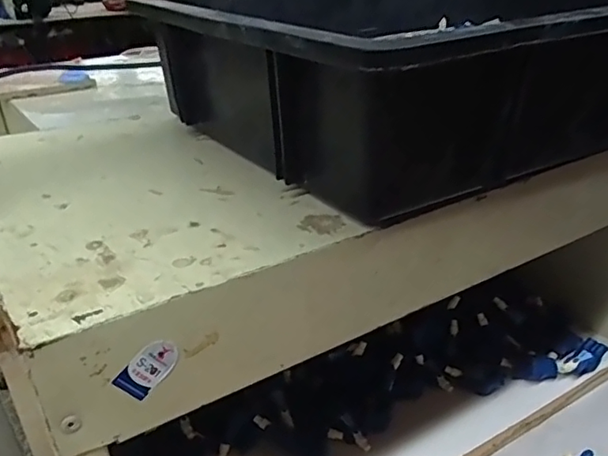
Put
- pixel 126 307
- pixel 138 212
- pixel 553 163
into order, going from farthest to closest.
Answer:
pixel 553 163 > pixel 138 212 > pixel 126 307

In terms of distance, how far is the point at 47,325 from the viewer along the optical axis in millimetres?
225

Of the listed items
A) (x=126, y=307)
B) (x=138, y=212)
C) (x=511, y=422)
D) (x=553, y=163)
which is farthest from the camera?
(x=511, y=422)

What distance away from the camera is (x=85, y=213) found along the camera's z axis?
0.32m

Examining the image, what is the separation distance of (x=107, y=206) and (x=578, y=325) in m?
0.54

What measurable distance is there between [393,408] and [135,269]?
35.0 centimetres

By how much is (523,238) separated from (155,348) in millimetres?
259

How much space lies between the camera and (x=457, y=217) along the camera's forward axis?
0.34 metres

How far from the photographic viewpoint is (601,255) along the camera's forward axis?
63.3 centimetres

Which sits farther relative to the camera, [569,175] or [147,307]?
[569,175]

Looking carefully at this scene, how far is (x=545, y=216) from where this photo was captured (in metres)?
0.39

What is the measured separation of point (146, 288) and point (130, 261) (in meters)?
0.03

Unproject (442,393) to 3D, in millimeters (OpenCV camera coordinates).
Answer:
(137, 165, 548)

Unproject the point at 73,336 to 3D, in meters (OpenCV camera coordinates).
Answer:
(-0.094, 0.044, 0.223)

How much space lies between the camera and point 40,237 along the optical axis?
0.29 meters

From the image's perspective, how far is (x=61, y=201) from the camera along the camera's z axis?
335mm

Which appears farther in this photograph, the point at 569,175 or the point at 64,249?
the point at 569,175

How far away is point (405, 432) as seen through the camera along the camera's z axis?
1.690ft

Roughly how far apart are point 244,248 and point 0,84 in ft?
1.46

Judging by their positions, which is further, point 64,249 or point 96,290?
point 64,249

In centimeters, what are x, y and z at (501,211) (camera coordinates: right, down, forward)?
(12.3, -0.9, 36.0)

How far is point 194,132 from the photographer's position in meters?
0.46

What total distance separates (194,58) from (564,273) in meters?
0.48
